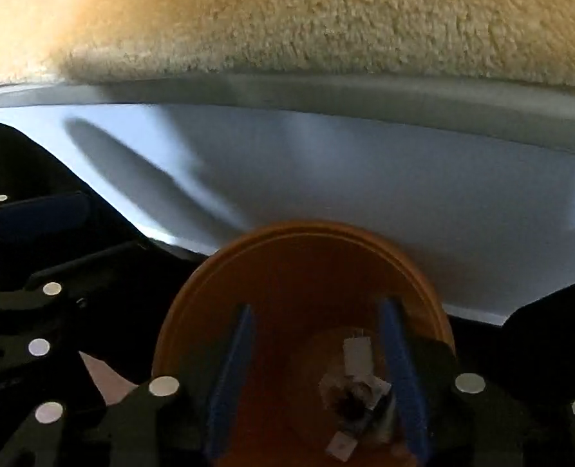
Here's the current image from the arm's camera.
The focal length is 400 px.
the point at 154,53 or the point at 159,392 farther away: the point at 154,53
the point at 49,3 or the point at 299,201 farther away: the point at 299,201
the point at 254,154 or the point at 394,94 farther away: the point at 254,154
the point at 17,33 camera depth: 0.174 m
